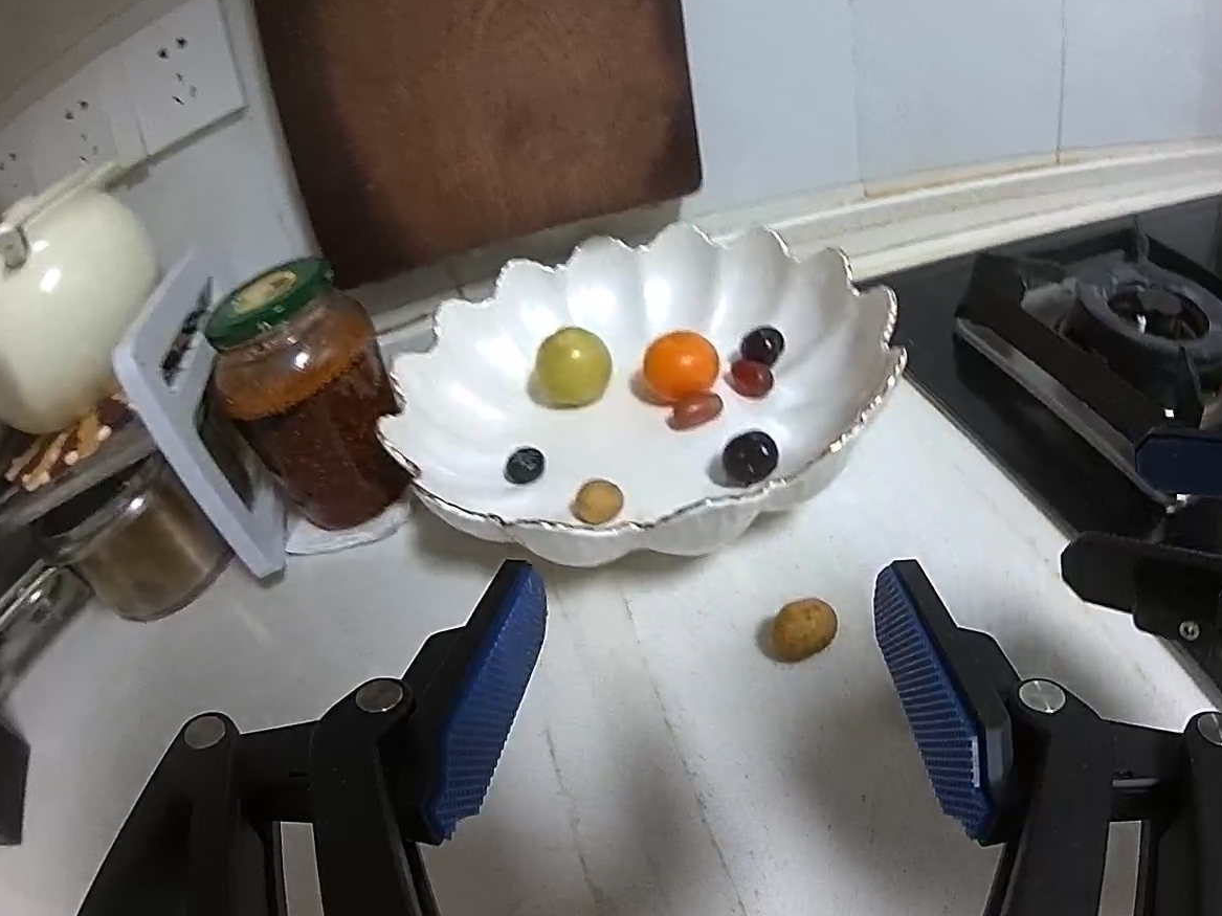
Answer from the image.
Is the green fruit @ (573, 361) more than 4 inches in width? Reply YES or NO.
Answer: NO.
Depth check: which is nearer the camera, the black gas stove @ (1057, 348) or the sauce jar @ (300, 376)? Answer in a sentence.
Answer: Depth-wise, of the black gas stove @ (1057, 348) and the sauce jar @ (300, 376), the nearer is the sauce jar.
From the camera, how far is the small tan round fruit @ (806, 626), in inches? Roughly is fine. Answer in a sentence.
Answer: In this image, the depth of the small tan round fruit @ (806, 626) is roughly 10 inches.
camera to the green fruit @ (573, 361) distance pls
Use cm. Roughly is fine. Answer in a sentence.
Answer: Seen from the camera, the green fruit @ (573, 361) lies at a depth of 38 centimeters.
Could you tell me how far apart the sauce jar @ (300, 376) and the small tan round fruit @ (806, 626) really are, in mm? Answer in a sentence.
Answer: The estimated distance from the small tan round fruit @ (806, 626) to the sauce jar @ (300, 376) is 270 millimeters.
